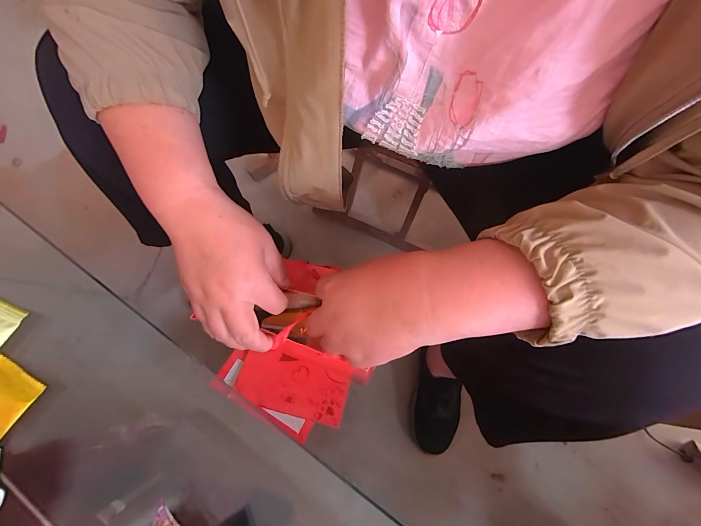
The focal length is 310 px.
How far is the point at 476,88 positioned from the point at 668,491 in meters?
0.881

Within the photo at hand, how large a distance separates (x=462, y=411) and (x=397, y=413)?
0.134 meters

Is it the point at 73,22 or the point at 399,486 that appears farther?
the point at 399,486

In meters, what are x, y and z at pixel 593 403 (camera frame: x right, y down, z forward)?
(0.253, 0.146, 0.321)

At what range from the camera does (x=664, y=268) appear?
176 millimetres

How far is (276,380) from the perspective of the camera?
532 mm

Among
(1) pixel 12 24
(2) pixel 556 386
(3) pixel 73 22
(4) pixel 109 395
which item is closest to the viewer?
(3) pixel 73 22

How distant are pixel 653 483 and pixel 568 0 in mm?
886

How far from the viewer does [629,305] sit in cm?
18.4

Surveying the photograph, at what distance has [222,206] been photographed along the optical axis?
27.4 cm

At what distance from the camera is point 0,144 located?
0.886m

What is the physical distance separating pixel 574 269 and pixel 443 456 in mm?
605

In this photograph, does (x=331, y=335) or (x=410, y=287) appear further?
(x=331, y=335)

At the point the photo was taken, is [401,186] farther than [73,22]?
Yes

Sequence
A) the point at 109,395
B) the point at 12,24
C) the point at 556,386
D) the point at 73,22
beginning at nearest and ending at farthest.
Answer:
the point at 73,22, the point at 556,386, the point at 109,395, the point at 12,24

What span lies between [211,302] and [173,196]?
0.097 meters

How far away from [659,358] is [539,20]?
12.01 inches

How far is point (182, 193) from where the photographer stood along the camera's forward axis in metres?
0.262

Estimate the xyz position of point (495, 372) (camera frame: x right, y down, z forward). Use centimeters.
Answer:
(21.7, 16.3, 46.2)

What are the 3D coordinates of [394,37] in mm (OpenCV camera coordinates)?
(27, -139, 191)

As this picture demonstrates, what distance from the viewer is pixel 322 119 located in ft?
0.767

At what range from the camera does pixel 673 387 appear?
10.18 inches

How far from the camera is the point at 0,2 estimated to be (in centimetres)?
103.2
